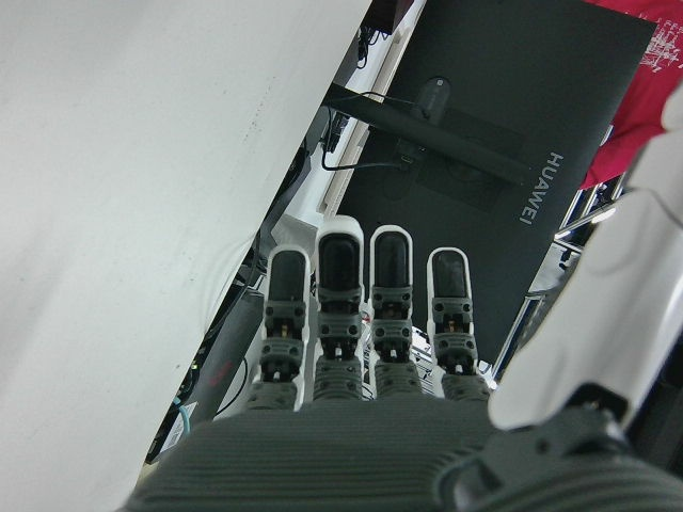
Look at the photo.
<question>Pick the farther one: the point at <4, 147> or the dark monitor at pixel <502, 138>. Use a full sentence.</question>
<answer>Seen from the camera, of the point at <4, 147> and the dark monitor at pixel <502, 138> the further one is the dark monitor at pixel <502, 138>.</answer>
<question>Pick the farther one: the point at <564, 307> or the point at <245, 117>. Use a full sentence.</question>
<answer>Seen from the camera, of the point at <564, 307> and the point at <245, 117> the further one is the point at <245, 117>.</answer>
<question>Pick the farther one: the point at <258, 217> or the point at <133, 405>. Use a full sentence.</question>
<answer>Seen from the camera, of the point at <258, 217> and the point at <133, 405> the further one is the point at <258, 217>.</answer>
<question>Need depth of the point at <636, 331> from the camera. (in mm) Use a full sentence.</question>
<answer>In camera coordinates, the point at <636, 331> has a depth of 70mm.</answer>
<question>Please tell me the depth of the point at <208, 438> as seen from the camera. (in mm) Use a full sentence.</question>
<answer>In camera coordinates, the point at <208, 438> has a depth of 86mm.</answer>
